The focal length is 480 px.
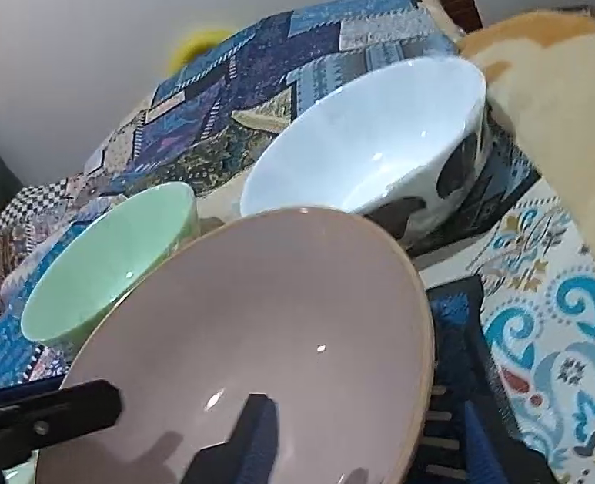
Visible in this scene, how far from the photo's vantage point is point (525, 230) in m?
0.179

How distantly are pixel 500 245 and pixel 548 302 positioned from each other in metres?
0.042

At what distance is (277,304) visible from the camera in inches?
7.85

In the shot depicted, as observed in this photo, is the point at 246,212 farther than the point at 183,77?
No

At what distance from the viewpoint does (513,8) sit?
1.397m

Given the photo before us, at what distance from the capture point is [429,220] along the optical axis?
0.692ft

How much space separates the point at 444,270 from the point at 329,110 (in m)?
0.156

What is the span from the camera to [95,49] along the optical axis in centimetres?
145.1

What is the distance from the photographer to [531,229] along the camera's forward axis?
17.6cm

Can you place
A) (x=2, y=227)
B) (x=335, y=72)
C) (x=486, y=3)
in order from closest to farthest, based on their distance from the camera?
(x=335, y=72) < (x=2, y=227) < (x=486, y=3)

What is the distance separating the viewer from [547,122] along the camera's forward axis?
20.3cm

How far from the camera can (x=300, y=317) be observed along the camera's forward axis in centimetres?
19.1

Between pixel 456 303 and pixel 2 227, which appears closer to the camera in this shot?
pixel 456 303

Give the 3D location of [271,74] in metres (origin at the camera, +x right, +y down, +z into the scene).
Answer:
(-0.038, -0.218, 0.596)

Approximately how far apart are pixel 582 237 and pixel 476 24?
87.2 centimetres

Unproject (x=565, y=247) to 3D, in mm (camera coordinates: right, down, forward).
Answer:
(99, 0, 158)

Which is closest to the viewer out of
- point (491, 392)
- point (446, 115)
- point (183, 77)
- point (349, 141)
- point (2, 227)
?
point (491, 392)

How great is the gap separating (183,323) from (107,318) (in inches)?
1.45

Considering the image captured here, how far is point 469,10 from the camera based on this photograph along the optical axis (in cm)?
83.5

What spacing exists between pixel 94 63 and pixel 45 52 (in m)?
0.202

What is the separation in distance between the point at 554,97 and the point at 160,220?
0.270 m

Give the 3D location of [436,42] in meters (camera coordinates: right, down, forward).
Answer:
(0.147, -0.226, 0.483)

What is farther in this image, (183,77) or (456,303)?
(183,77)
